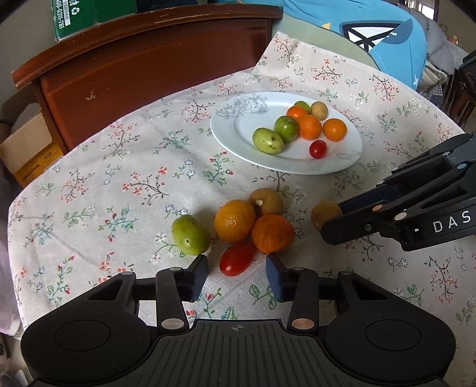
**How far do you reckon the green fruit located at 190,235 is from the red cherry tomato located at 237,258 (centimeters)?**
4 centimeters

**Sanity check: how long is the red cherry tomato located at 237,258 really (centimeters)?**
3 centimeters

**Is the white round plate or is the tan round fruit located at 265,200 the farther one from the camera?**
the white round plate

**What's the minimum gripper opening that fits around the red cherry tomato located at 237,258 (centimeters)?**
2 centimeters

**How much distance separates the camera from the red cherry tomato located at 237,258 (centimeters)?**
16 centimeters

